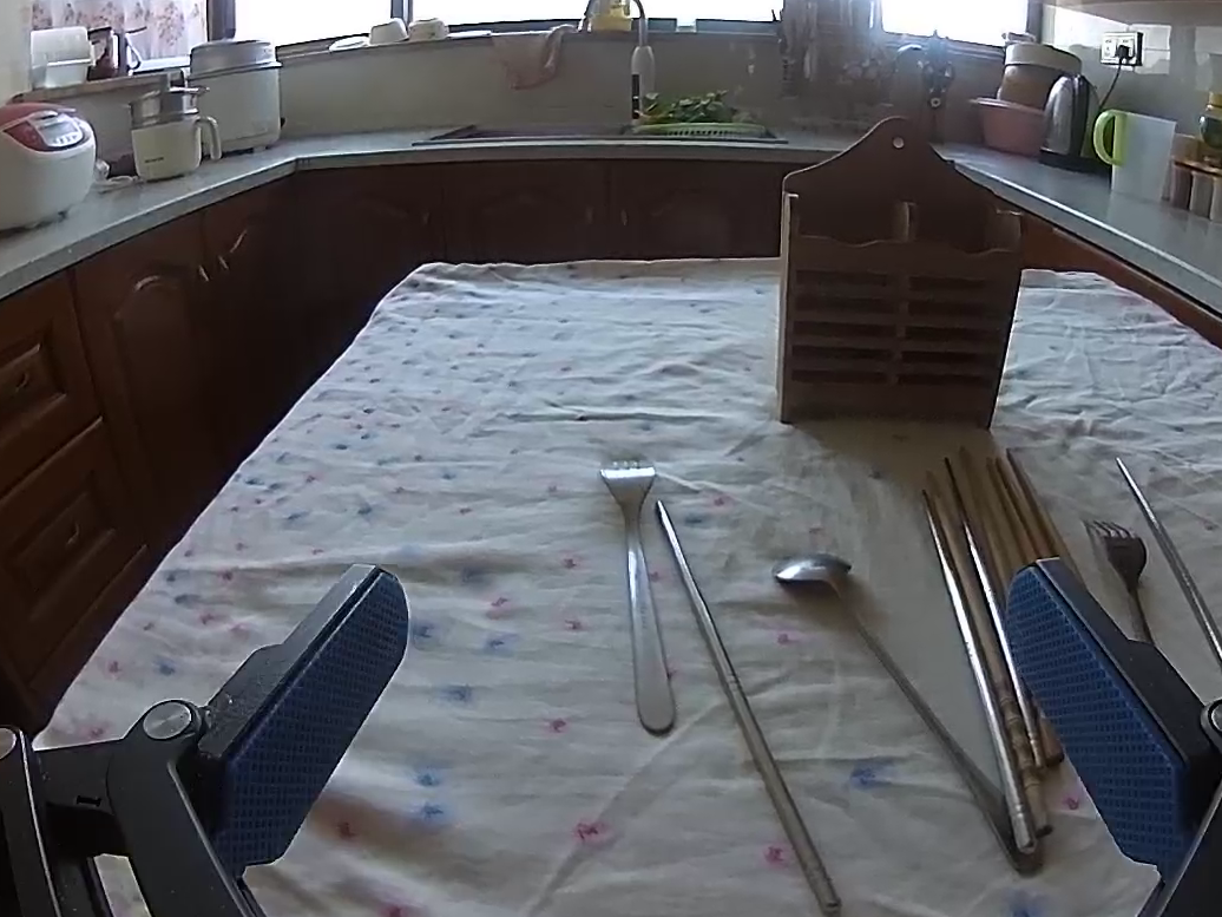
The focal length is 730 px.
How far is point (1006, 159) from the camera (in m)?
1.52
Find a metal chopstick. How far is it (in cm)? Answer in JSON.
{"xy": [721, 661], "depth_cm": 25.8}
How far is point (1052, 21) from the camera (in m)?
1.89
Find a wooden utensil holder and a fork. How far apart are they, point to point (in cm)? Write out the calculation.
Wooden utensil holder: pixel (898, 299), depth ≈ 41.7 cm
Fork: pixel (629, 485), depth ≈ 35.5 cm
Gap across the image ≈ 18.0 cm
Depth gap = 41.7 - 35.5 = 6.2 cm
Total distance = √(gap across the image² + depth gap²) = √(18.0² + 6.2²) = 19.0 cm
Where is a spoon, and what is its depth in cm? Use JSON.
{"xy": [806, 575], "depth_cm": 30.3}
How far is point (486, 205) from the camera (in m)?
1.44
